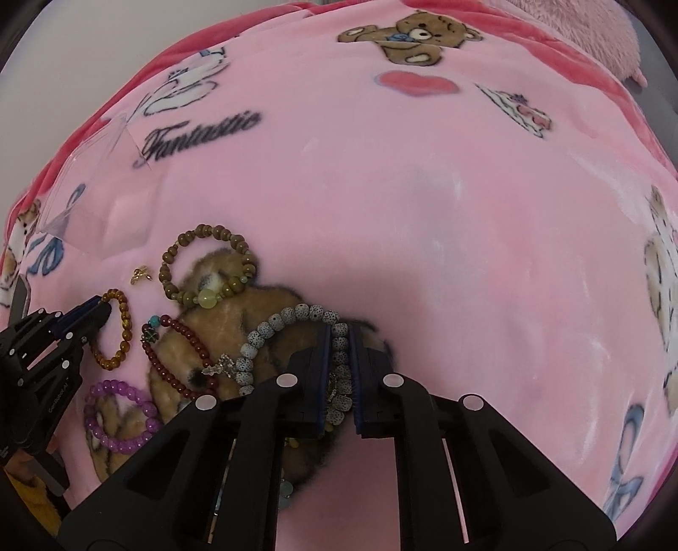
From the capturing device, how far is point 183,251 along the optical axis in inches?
6.25

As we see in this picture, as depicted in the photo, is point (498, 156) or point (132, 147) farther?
point (132, 147)

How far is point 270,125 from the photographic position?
0.193m

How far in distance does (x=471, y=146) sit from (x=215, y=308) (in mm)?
205

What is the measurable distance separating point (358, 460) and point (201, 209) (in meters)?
0.187

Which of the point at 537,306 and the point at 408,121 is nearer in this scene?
the point at 537,306

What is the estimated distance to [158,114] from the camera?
0.231 m

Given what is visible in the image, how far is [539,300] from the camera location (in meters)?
0.111

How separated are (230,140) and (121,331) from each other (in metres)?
0.178

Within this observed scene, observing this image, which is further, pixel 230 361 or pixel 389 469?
pixel 230 361

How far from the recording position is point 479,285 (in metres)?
0.122

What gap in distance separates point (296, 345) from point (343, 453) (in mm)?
58

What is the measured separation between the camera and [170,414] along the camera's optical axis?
0.364 ft

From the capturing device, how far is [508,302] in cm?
11.5

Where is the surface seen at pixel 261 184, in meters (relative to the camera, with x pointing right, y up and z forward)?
(-0.052, 0.058, 0.168)

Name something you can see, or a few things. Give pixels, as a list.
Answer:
- grey-white bead bracelet [271, 328]

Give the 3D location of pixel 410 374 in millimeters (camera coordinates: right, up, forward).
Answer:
(34, -50, 111)

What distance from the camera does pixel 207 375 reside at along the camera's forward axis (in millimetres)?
119
